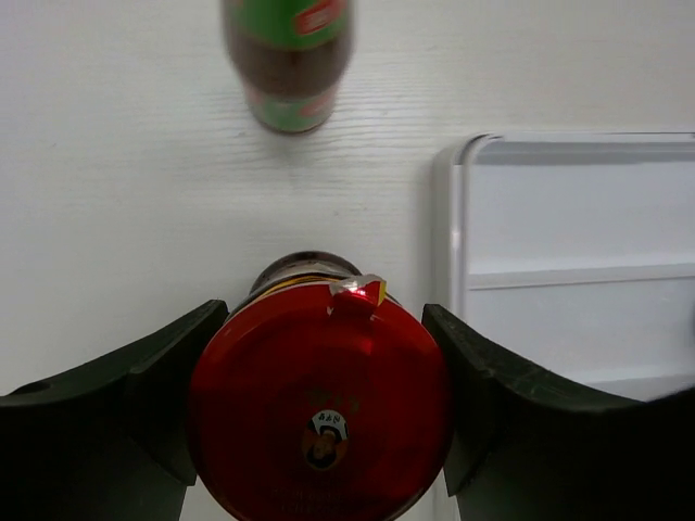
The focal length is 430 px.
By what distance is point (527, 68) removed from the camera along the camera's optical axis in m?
0.269

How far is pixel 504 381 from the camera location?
7.9 centimetres

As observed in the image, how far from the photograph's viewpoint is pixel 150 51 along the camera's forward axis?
0.804 ft

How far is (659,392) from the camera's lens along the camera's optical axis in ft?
0.983

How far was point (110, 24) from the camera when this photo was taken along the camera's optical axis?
9.49 inches

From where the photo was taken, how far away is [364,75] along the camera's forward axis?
10.19 inches

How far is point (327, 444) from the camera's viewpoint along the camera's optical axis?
9.3cm

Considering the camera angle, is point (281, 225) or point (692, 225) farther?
point (692, 225)

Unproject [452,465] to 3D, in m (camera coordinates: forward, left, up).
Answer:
(0.108, -0.029, -0.051)

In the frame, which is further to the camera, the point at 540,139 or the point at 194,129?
the point at 194,129

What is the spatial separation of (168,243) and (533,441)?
9.44 inches

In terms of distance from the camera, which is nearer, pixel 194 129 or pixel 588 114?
pixel 194 129

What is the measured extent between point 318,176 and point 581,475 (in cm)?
22.8

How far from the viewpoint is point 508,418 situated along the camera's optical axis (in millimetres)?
72

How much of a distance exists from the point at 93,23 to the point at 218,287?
0.167 meters

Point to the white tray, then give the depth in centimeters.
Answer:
[456, 217], 23.2 centimeters

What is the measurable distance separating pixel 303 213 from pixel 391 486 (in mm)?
191

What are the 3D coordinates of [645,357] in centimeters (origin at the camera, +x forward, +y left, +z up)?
(29.5, -21.4, -6.5)

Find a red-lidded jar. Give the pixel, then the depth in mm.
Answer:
(320,396), 92 mm
